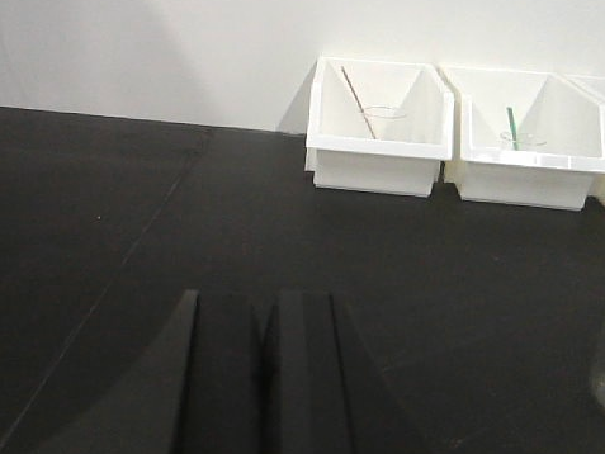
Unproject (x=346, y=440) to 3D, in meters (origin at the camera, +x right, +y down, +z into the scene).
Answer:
(0.005, 0.025, 0.078)

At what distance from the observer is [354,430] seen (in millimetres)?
80

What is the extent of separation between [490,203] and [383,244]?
177 mm

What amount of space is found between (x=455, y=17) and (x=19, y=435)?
70.9cm

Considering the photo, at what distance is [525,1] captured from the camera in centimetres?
80.9

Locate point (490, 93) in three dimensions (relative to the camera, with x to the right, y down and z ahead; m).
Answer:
(0.251, -0.180, 0.849)

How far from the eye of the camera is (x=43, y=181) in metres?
0.658

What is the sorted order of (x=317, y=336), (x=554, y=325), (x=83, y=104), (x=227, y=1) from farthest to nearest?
(x=83, y=104) > (x=227, y=1) > (x=554, y=325) > (x=317, y=336)

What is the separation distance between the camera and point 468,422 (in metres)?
0.382

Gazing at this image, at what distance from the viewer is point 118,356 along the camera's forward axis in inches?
15.97

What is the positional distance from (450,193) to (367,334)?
313 mm

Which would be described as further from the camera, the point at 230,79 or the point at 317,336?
the point at 230,79

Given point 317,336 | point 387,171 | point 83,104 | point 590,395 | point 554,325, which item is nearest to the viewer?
point 317,336

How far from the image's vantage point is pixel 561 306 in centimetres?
51.5

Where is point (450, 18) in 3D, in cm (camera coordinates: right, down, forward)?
(19.5, -27.4, 82.0)

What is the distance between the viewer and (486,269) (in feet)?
1.839

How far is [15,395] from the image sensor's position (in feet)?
1.205

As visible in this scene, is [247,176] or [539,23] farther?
[539,23]

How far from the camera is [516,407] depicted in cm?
39.8

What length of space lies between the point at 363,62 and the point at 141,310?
0.512 m

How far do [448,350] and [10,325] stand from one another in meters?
0.299

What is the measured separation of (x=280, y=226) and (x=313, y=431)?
1.735 ft

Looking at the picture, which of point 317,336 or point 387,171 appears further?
point 387,171
